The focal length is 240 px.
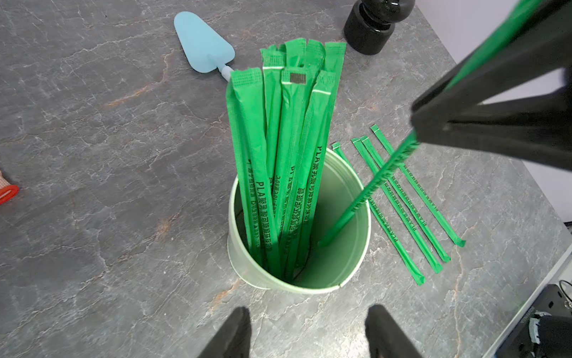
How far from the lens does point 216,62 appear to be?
1.240 feet

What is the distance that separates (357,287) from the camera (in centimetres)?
31.4

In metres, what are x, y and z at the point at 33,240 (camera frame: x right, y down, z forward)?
(-0.253, 0.059, 0.261)

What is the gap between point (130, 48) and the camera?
363mm

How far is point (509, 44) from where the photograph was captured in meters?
0.063

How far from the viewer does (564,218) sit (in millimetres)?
497

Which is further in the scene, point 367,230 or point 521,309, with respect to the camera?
point 521,309

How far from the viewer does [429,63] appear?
52.6cm

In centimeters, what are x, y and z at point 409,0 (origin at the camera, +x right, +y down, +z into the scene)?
(21.7, -29.3, 40.9)

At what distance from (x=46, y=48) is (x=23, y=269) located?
257 mm

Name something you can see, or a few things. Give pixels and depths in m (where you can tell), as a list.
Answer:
- pale mint cup (241, 255)
- light blue trowel (201, 44): 0.384 m

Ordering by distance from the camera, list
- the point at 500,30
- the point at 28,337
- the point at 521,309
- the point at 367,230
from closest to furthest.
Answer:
the point at 500,30 < the point at 367,230 < the point at 28,337 < the point at 521,309

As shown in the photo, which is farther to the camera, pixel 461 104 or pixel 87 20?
pixel 87 20

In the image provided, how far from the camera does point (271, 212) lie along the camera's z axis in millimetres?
162

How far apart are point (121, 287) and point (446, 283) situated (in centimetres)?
42.8

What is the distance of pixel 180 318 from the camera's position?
0.262 meters

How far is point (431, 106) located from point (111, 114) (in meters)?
0.366

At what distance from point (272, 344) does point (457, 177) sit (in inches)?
16.26
